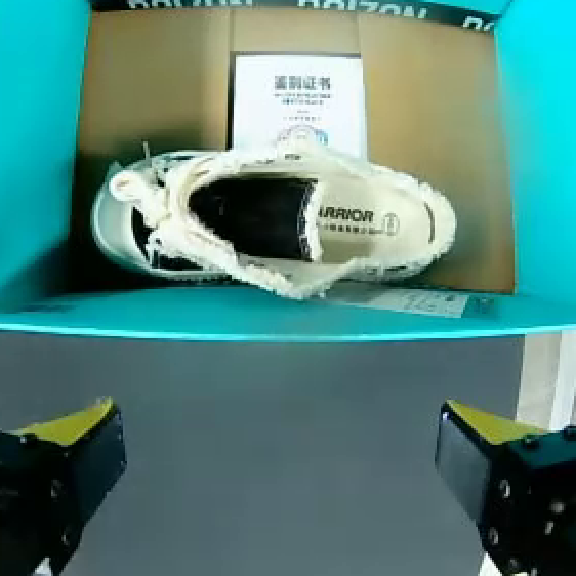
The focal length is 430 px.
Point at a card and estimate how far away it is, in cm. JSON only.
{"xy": [300, 107], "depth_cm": 34.7}
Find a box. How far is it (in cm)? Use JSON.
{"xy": [37, 103], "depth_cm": 27.0}
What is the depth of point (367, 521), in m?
0.353
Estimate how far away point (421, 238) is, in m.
0.315
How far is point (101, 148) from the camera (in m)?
0.344
